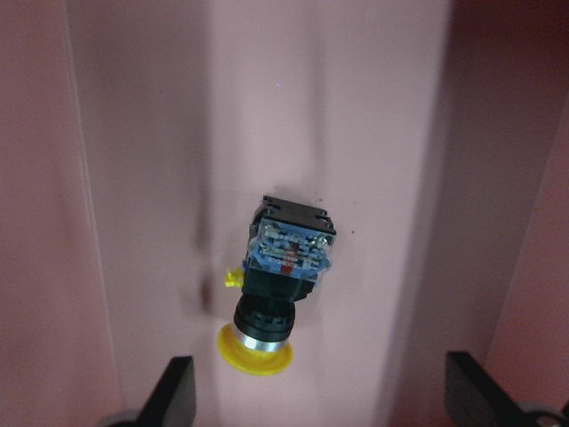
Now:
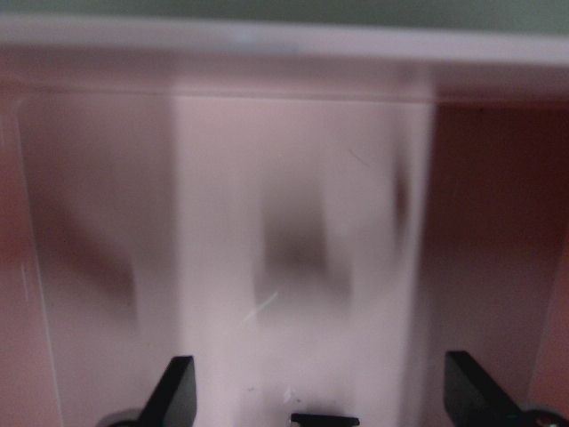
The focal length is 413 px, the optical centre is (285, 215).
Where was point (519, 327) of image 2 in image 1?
[535, 130]
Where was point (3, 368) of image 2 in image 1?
[39, 131]
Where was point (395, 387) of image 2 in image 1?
[412, 190]
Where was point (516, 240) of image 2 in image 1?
[541, 32]
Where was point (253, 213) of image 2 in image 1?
out of view
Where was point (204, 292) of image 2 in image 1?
[231, 79]
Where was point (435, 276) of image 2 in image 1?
[459, 69]
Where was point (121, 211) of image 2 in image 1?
out of view
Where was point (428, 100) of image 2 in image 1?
out of view
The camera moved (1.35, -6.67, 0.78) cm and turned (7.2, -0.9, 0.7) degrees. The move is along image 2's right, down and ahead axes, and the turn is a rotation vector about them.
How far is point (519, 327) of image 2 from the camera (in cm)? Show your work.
Same point in image 1: (535, 130)
Lens distortion: small
Corrected for the turn = (535, 130) rotated by (-7.2, 0.9, -0.7) degrees = (539, 179)
Parallax in y = 179 - 327 = -148 px
Pixels from centre = 179 - 215 = -36 px
Depth = (focal length * move down - pixels from centre * move ahead) / parallax = (413 * (-6.67) - (-36) * 0.78) / (-148) = (-2754.71 - (-28.08)) / (-148) = -2726.63 / (-148) = 18.4 cm
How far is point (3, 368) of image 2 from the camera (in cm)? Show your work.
Same point in image 1: (39, 131)
Lens distortion: small
Corrected for the turn = (39, 131) rotated by (-7.2, 0.9, -0.7) degrees = (51, 187)
Parallax in y = 187 - 368 = -181 px
Pixels from centre = 187 - 215 = -28 px
Depth = (focal length * move down - pixels from centre * move ahead) / parallax = (413 * (-6.67) - (-28) * 0.78) / (-181) = (-2754.71 - (-21.84)) / (-181) = -2732.87 / (-181) = 15.1 cm
